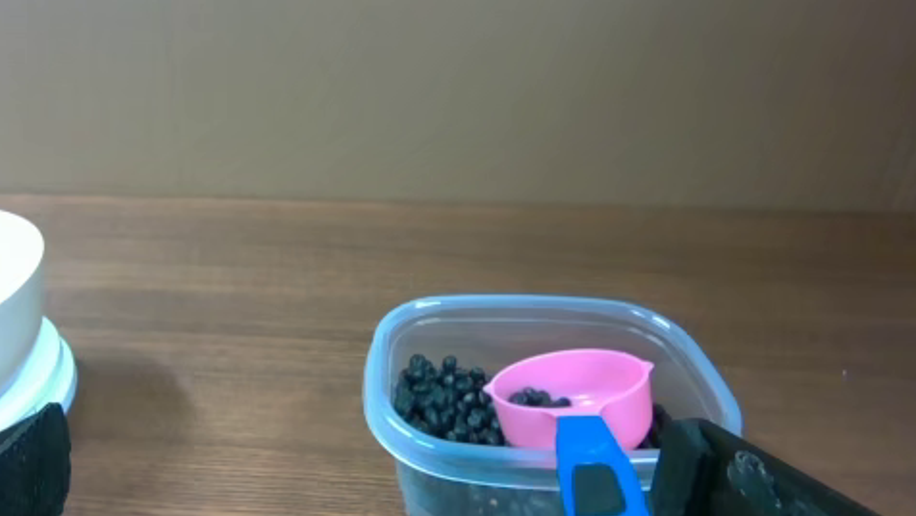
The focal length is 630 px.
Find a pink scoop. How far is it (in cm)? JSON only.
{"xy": [595, 376], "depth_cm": 32.2}
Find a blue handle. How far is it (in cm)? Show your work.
Location: (599, 482)
Edges: (563, 494), (638, 479)
Size in the image = √((638 − 563)² + (494 − 479)²) = 76 px
Physical size ≈ 2.6 cm
Distance = focal length × physical size ÷ size in the image = 630 × 2.6 ÷ 76 = 21.6 cm
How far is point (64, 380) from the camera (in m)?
0.349
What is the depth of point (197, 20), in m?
0.568
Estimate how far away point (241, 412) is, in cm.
36.2
